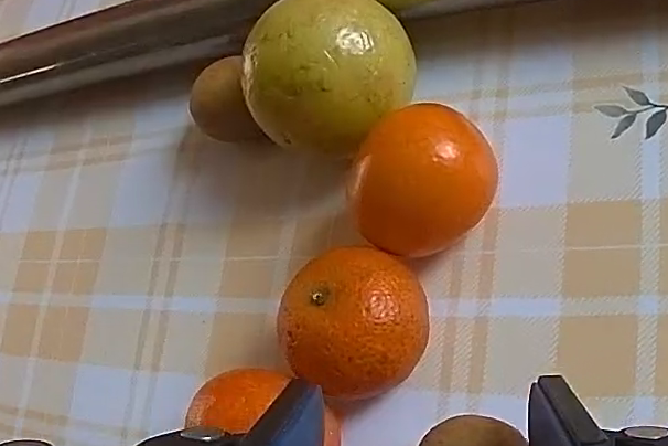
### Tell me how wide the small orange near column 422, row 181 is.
about 3.8 cm

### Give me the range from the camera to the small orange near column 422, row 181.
about 19.3 cm

